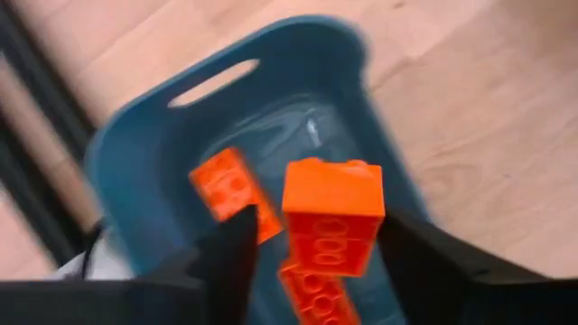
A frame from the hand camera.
Need the left-right offset of the orange block at (333, 215) wrt the fingertips. -> 0.3 cm to the right.
The orange block at (333, 215) relative to the end effector axis, up/down, as seen from the wrist camera? -> 0.8 cm up.
